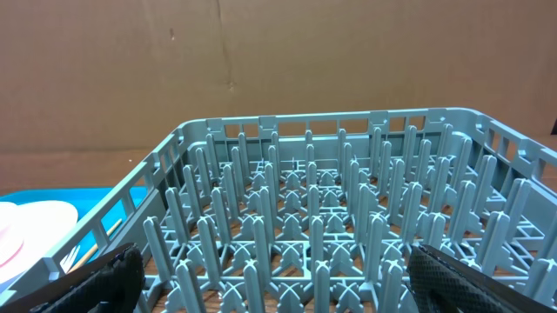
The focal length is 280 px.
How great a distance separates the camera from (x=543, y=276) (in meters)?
0.24

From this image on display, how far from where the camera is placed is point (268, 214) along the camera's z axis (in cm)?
30.8

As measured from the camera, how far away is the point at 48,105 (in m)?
0.63

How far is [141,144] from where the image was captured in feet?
2.15

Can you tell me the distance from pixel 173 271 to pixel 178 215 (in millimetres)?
62

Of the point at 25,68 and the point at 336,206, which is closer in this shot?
the point at 336,206

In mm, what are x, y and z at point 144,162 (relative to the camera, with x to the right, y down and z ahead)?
(-167, 9, 356)

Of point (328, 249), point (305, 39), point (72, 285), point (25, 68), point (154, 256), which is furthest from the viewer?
point (25, 68)

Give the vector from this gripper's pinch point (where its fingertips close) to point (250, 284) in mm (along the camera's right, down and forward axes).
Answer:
(-20, 66, 124)

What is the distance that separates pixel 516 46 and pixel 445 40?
12.9cm

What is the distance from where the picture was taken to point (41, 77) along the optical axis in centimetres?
60.1

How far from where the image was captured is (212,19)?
529 millimetres

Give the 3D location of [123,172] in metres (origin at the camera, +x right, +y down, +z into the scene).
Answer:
(-0.304, 0.034, 0.560)

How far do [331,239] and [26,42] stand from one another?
27.65 inches

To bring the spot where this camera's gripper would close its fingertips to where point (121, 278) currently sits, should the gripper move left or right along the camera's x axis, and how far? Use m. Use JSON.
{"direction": "left", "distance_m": 0.045}

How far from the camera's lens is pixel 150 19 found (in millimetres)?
536

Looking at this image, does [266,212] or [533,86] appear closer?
[266,212]

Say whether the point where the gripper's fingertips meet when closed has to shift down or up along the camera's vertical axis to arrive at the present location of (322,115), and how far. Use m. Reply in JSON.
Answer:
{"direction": "up", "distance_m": 0.102}

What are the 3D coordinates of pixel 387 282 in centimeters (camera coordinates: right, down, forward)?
(8.1, 9.2, 20.3)

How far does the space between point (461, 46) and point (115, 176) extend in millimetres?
702

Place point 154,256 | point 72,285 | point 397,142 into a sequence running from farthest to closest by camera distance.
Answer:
point 397,142 → point 154,256 → point 72,285

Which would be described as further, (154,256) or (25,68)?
(25,68)

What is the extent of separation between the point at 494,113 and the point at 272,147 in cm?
46.9

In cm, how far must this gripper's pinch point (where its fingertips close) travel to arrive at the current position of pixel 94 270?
5.2

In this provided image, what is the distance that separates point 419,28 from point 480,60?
13.5cm

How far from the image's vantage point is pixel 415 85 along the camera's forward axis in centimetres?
55.4

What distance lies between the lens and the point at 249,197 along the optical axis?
41.4 centimetres
